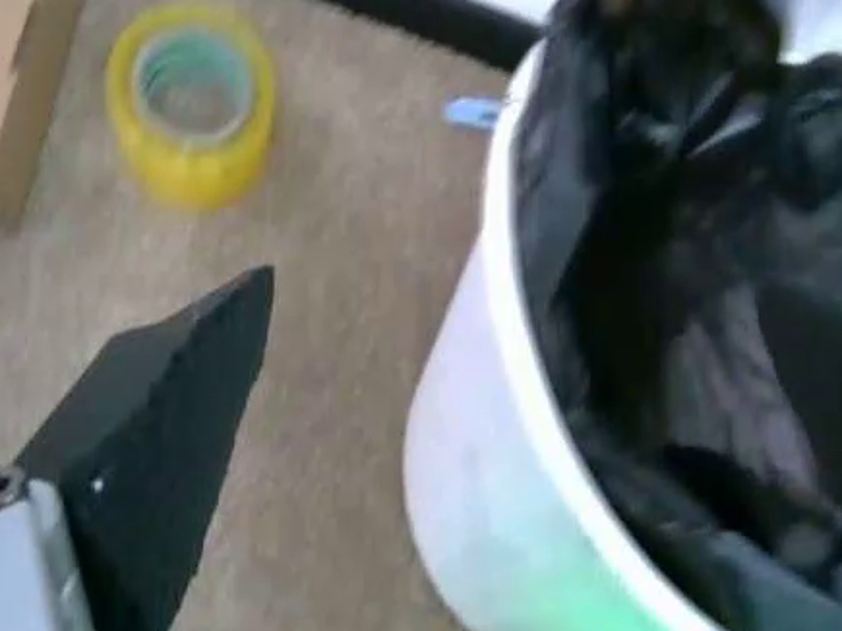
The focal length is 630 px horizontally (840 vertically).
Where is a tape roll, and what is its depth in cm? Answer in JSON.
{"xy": [188, 74], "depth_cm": 52.3}
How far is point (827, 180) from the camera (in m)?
0.321
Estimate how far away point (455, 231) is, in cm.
56.8
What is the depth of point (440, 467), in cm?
37.9
